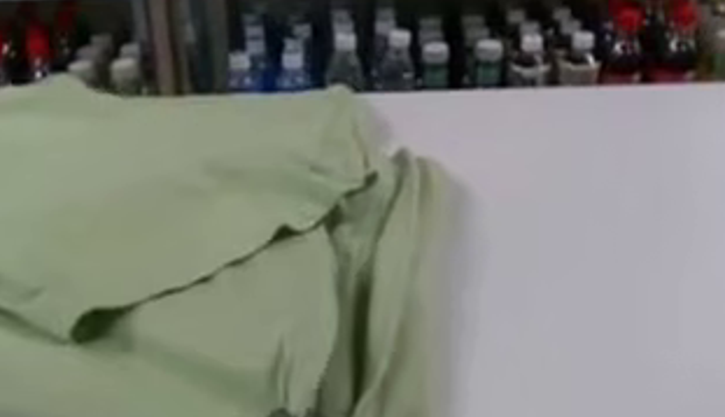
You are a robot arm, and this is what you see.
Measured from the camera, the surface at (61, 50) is 121.7cm away.
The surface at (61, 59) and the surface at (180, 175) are 93.5cm apart.
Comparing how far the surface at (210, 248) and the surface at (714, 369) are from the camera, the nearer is the surface at (714, 369).
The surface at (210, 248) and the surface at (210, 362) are 7.5cm apart.
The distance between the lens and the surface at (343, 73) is 120.8cm.
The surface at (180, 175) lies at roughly 39.0cm from the camera.
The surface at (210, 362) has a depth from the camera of 26.9cm.
